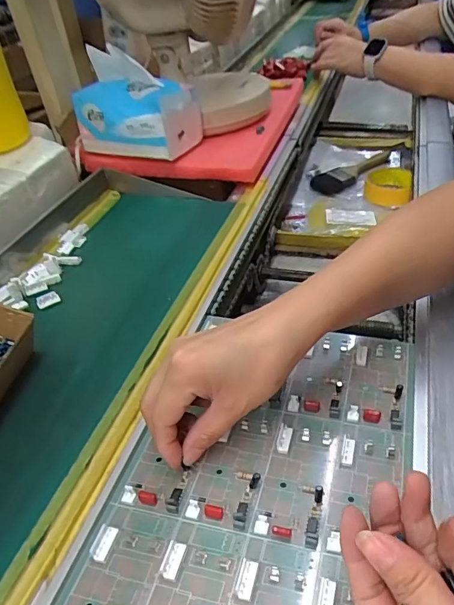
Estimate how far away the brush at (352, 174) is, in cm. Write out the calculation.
Edges: (309, 185), (388, 160)
Actual size across the view ≈ 14.6 cm
Apparent size = √((388 - 309)² + (185 - 160)²) = 83 px
Focal length ≈ 450 px
Depth = focal length · actual size / apparent size = 450 · 14.6 / 83 = 79.2 cm
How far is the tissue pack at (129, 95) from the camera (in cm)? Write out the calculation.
Edges: (72, 103), (197, 103)
Actual size across the view ≈ 16.2 cm
Apparent size = 197 - 72 = 125 px
Depth = focal length · actual size / apparent size = 450 · 16.2 / 125 = 58.3 cm
